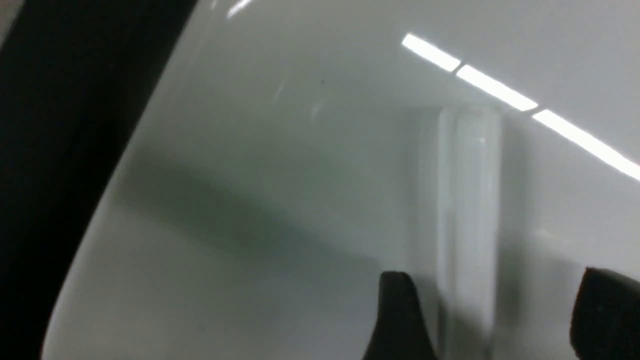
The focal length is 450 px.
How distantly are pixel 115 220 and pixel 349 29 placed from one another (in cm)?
8.5

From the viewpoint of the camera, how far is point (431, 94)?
0.412ft

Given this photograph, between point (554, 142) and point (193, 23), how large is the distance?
0.103m

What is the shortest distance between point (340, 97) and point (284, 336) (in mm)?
71

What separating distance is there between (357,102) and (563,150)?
0.059 m

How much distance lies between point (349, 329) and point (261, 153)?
0.057 meters

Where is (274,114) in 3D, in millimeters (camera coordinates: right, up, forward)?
(-15, 21, 126)

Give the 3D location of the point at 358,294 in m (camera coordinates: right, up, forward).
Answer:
(0.009, -0.031, 0.132)

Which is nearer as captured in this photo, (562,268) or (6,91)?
(6,91)

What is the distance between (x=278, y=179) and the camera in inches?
5.06

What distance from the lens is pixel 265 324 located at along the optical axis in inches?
5.27

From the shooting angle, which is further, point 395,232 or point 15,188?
point 395,232

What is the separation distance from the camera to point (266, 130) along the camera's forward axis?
0.416ft

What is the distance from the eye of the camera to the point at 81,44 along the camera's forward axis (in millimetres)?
105

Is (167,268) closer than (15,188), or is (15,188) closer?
(15,188)

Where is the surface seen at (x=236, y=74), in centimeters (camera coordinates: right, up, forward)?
(-2.5, 3.1, 12.4)

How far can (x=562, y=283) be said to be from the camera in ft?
0.432

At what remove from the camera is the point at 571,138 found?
0.417 feet

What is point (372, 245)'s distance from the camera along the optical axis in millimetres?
130

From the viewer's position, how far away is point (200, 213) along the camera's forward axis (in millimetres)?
130
